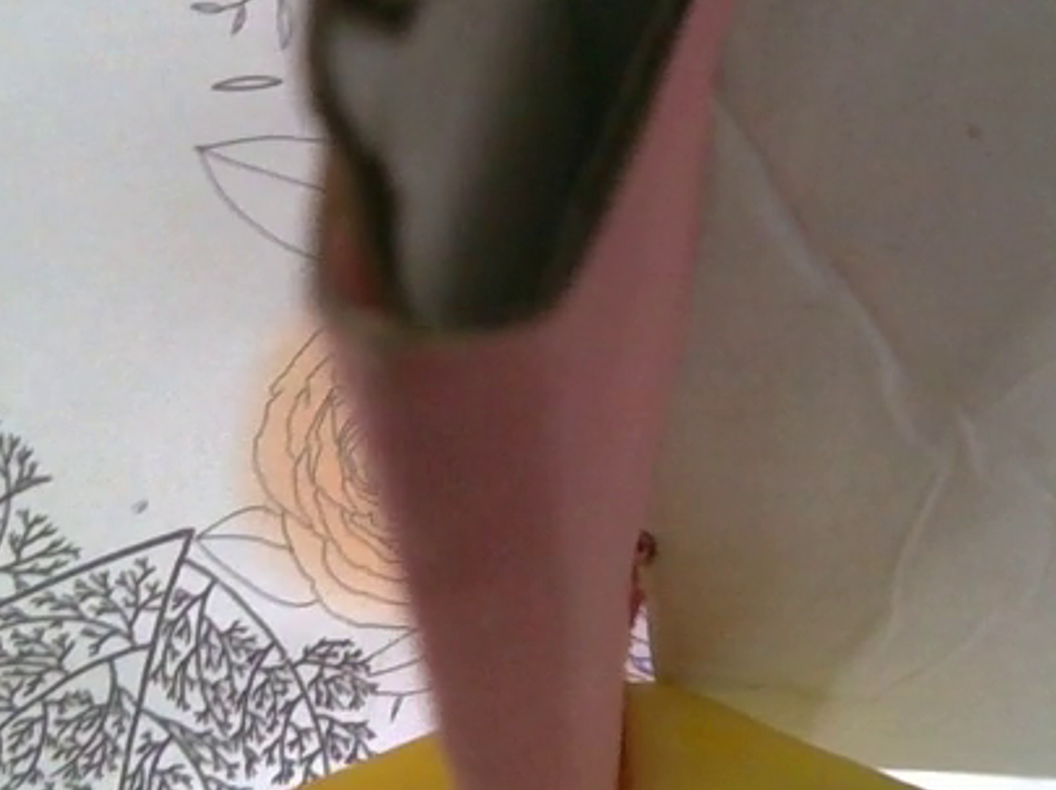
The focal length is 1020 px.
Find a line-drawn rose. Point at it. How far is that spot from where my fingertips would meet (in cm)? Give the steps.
Where the fingertips would meet: at (594, 741), depth ≈ 9.4 cm
Line-drawn rose: at (308, 452), depth ≈ 12.3 cm
Ahead = object depth − fingertip depth = 12.3 − 9.4 = 2.9 cm
Right of the fingertips ≈ -3.4 cm
Down from the fingertips ≈ -2.4 cm
Total distance = √(ahead² + right² + down²) = √(2.9² + (-3.4)² + (-2.4)²) = 5.1 cm
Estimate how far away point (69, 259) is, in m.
0.120
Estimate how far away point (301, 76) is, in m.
0.122
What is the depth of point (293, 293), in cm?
12.2
